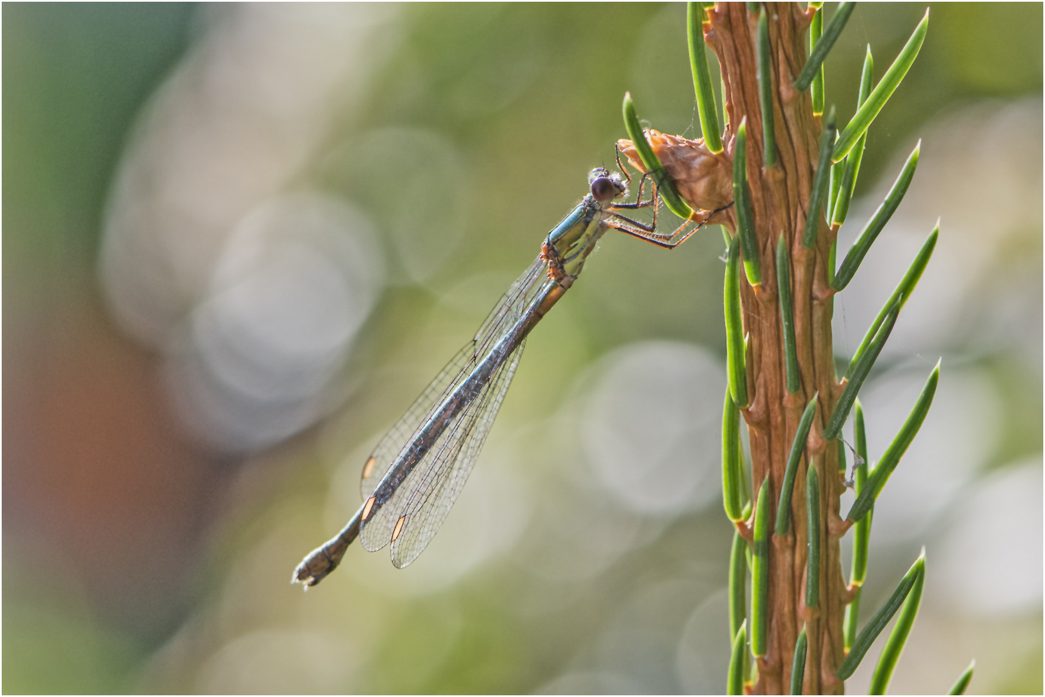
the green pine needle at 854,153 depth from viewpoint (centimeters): 7.4
